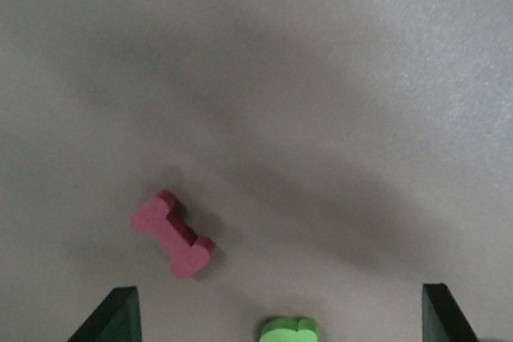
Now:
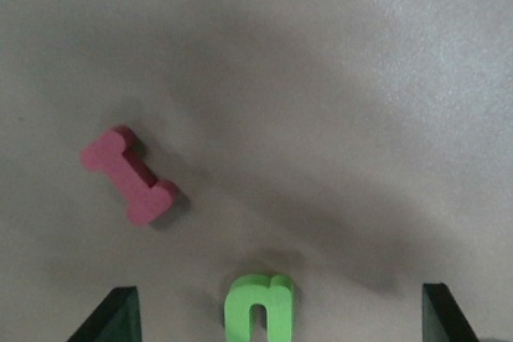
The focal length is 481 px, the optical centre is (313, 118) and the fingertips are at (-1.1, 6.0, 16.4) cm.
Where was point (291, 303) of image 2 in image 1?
out of view
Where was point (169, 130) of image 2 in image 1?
[205, 192]
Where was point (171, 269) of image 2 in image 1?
[210, 316]
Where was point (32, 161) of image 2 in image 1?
[88, 223]
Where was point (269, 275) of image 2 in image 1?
[296, 319]
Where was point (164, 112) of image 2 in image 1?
[200, 176]
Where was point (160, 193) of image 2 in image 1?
[199, 250]
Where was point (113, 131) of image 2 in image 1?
[157, 198]
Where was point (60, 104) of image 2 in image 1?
[110, 174]
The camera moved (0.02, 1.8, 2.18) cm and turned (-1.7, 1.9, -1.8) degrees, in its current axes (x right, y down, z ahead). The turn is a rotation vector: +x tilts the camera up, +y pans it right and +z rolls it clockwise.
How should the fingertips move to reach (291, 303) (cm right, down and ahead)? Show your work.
Same point in image 1: out of view, so can't triangulate
Estimated depth ≈ 16.2 cm
Right of the camera = (x − centre x) × depth ÷ focal length = (291 − 313) × 16.2 ÷ 481 = -0.7 cm
Down from the camera = (y − centre y) × depth ÷ focal length = (303 − 118) × 16.2 ÷ 481 = 6.2 cm
From the fingertips = (right, down, depth) − fingertips = (-0.7, 6.2, 16.2) − (-1.1, 6.0, 16.4) = (0.4, 0.2, -0.2) cm
Between the fingers? yes
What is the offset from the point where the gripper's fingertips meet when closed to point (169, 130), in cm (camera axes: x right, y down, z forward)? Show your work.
Same point in image 1: (205, 192)
Lens distortion: small
Without the rotation = (205, 192) rotated by (1.7, -1.9, 1.8) degrees = (187, 174)
Disparity in y = 174 − 130 = 44 px
Pixels from centre = 174 − 118 = 56 px
Depth = (focal length × move down − pixels from centre × move ahead) ÷ disparity = (481 × 1.8 − 56 × 2.18) ÷ 44 = (865.8 − 122.08) ÷ 44 = 743.72 ÷ 44 = 16.9 cm
Right of the camera = (x − centre x) × depth ÷ focal length = (169 − 313) × 16.9 ÷ 481 = -5.1 cm
Down from the camera = (y − centre y) × depth ÷ focal length = (130 − 118) × 16.9 ÷ 481 = 0.4 cm
From the fingertips = (right, down, depth) − fingertips = (-5.1, 0.4, 16.9) − (-1.1, 6.0, 16.4) = (-4.0, -5.6, 0.5) cm
Between the fingers? no
